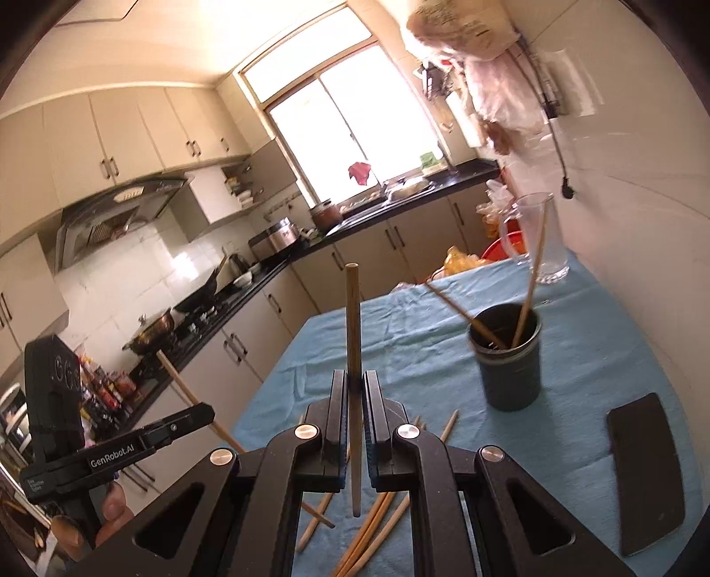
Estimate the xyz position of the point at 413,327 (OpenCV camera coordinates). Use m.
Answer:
(0.120, 0.038, 0.501)

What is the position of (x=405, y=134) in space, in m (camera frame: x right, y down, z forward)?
(0.403, -1.255, 1.667)

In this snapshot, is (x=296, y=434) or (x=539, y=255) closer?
(x=296, y=434)

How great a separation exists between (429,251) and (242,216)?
65.76 inches

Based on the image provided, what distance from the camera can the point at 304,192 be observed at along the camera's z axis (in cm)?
205.4

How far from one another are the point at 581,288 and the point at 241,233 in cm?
235.7

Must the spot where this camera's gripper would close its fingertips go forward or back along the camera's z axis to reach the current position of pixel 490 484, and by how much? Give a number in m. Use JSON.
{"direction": "back", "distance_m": 0.080}

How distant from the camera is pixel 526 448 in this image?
0.675 feet

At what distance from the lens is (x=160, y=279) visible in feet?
4.679

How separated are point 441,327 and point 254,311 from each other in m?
1.167

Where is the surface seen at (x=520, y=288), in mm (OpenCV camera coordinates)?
(311, -34, 427)

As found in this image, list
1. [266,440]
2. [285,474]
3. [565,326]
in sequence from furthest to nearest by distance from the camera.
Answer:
[266,440] → [565,326] → [285,474]

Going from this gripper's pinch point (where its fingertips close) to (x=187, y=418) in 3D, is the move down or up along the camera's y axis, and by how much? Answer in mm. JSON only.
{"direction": "down", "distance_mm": 46}

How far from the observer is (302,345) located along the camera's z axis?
0.652 meters

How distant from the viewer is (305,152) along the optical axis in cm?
195.6

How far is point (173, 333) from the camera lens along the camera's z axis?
1.238 metres

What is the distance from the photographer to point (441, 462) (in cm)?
6.1

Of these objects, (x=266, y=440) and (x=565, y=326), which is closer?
(x=565, y=326)

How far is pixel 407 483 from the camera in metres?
0.063

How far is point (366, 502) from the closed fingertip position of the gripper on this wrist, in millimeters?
211

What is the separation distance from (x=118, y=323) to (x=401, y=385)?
1538mm

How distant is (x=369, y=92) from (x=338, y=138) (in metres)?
0.451

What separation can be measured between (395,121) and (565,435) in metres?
2.074

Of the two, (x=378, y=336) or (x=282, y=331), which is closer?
(x=378, y=336)

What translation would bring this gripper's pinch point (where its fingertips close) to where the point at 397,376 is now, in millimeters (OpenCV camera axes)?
(72, 70, 275)

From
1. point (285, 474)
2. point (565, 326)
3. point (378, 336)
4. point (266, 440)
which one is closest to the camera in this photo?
point (285, 474)

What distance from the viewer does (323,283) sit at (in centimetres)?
179.8
